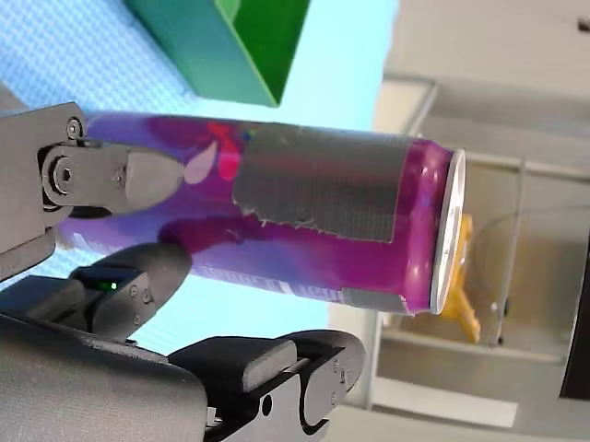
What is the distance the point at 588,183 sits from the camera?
1.622 m

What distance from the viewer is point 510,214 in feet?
5.524

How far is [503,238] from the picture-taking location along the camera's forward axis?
1670 mm

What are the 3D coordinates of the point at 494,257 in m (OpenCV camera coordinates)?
(0.587, 0.170, 1.664)

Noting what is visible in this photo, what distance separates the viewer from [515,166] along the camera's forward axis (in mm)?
1699

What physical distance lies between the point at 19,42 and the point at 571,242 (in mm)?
1689

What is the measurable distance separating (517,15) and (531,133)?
1.158 feet

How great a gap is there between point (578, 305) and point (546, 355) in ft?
0.535

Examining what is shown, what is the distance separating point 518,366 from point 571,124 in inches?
27.14

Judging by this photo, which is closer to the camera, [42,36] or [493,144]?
[42,36]

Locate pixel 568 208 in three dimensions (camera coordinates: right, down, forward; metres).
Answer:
(0.807, 0.043, 1.640)

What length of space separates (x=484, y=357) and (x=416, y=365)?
0.184m

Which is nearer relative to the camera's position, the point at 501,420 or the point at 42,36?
the point at 42,36

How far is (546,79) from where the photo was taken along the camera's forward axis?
1615mm

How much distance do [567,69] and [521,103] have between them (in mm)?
182

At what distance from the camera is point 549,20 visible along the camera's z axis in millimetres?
1617

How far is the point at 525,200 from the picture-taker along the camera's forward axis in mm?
1678

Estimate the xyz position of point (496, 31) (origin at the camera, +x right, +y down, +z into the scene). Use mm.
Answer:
(621, -444, 1692)

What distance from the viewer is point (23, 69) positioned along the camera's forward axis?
8.21 inches

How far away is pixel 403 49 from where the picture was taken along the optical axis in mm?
1818
